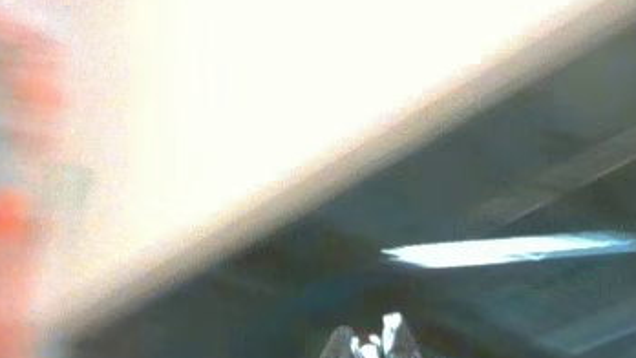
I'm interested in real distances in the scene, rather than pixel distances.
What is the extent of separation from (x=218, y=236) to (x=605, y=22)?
1.068ft

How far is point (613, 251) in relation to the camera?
16.81 inches

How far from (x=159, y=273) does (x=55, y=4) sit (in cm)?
33.4

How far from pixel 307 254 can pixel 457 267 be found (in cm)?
11.7

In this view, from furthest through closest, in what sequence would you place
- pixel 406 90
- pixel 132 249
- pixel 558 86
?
pixel 132 249
pixel 406 90
pixel 558 86

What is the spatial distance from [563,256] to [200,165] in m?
0.30

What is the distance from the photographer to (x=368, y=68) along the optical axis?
437 millimetres

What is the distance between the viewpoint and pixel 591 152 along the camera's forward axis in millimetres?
402

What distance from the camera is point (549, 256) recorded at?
0.44m

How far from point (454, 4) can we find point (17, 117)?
43.0cm

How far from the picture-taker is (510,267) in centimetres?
44.4

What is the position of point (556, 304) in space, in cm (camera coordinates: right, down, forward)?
(18.5, 9.7, 44.9)

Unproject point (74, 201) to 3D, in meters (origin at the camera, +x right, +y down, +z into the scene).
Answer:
(-0.227, 0.021, 0.572)

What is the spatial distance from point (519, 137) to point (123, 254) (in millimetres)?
344

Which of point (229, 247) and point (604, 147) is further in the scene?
point (229, 247)

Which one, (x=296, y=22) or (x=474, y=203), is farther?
(x=296, y=22)

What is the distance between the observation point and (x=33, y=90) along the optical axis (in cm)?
61.6

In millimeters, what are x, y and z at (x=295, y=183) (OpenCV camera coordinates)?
(-16, 3, 457)

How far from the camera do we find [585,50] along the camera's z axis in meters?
0.37

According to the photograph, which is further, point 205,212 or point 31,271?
point 31,271

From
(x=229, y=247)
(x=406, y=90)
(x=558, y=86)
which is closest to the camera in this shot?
(x=558, y=86)

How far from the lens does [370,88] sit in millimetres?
432

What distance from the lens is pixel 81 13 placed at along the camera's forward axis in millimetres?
629
